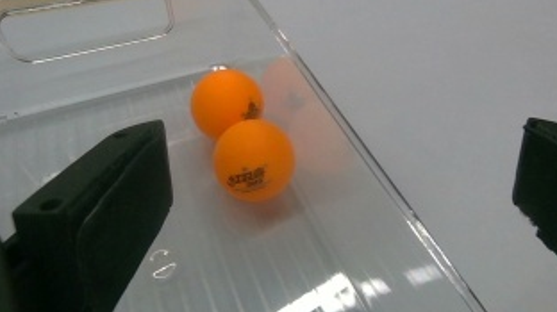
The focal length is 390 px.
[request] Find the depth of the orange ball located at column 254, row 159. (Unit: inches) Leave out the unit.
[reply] 7.1
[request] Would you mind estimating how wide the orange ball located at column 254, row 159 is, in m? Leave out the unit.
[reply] 0.039
